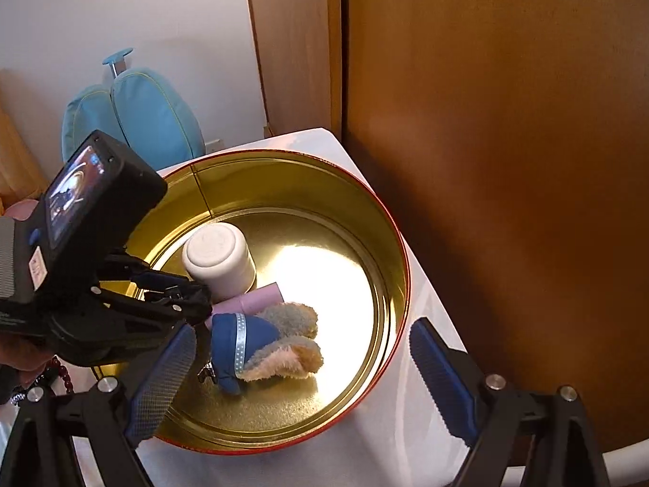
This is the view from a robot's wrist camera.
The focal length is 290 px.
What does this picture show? It shows a gripper's view of an open metal tin with several small objects inside, while a second black device reaches in from the left.
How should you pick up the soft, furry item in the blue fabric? Grip it gently around its blue fabric middle and lift it slowly.
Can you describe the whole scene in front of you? A round gold-coloured tin with a red rim sits on a white surface, holding a few small items and a plush-looking piece in blue fabric. Another black gripper device with a small screen reaches in from the left. Behind it are a light blue padded item and a white wall, with brown wooden panelling to the right.
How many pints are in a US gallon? Eight pints
In three-dimensional space, how far apart are the wooden wardrobe at column 515, row 165 and the small white table at column 435, row 298? Tell me briefly. That's roughly 0.148 metres.
which is nearer, the wooden wardrobe at column 515, row 165 or the white jar at column 219, row 257
Tell me briefly. The wooden wardrobe sits closer.
